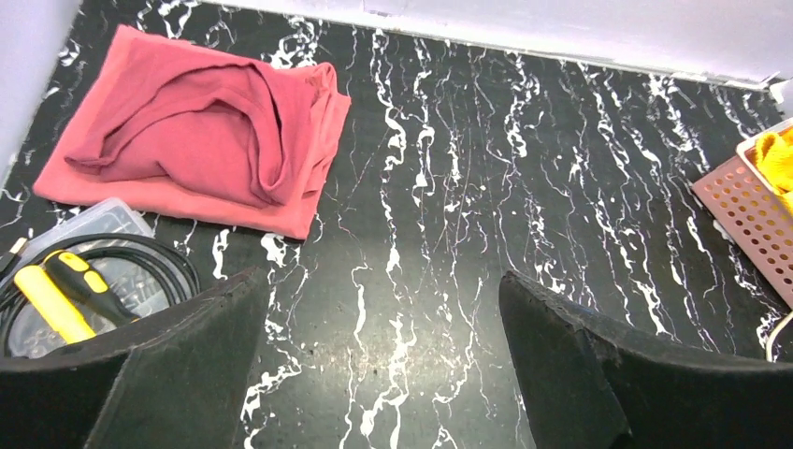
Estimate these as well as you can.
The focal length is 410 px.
| the cloth located at column 202, row 133 measured length | 26.3 centimeters |
| the cloth located at column 202, row 133 observed depth | 40.2 centimeters |
| dist the cloth located at column 202, row 133 to the pink basket located at column 733, row 191 | 65.8 centimeters |
| the pink basket depth from viewpoint | 53.0 centimeters |
